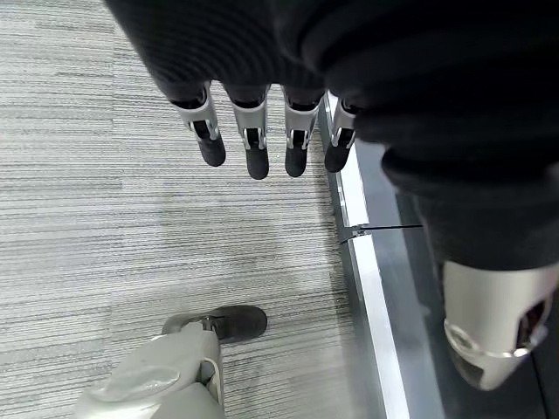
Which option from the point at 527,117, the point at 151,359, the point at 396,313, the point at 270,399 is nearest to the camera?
the point at 527,117

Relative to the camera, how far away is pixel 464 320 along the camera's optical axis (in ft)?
0.232

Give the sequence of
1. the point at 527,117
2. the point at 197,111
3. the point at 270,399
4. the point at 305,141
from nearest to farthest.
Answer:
the point at 527,117 < the point at 197,111 < the point at 305,141 < the point at 270,399

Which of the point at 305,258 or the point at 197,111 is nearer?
the point at 197,111

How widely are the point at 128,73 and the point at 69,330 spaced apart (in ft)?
1.668

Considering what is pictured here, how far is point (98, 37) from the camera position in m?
0.570

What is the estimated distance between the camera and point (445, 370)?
1.473 ft

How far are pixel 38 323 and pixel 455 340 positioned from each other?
0.612 metres

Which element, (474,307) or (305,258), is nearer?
(474,307)

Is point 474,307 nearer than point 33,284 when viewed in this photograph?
Yes

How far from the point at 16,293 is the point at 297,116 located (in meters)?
0.580

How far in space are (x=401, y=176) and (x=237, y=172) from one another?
0.552m

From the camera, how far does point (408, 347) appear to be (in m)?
0.443

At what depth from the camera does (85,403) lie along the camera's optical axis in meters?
0.166

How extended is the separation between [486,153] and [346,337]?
0.591 m

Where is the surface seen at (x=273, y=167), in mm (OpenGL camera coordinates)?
(-27, 131, -617)

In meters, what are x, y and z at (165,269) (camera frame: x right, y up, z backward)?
(-0.226, -0.083, -0.514)

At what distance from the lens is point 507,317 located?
0.206 feet

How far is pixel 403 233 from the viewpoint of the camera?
1.592 feet

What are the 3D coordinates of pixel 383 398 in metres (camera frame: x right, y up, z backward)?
(0.149, -0.265, -0.420)

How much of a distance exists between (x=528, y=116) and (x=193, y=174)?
0.575m

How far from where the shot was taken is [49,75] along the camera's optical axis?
0.533 metres

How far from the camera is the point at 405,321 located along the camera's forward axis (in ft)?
1.483
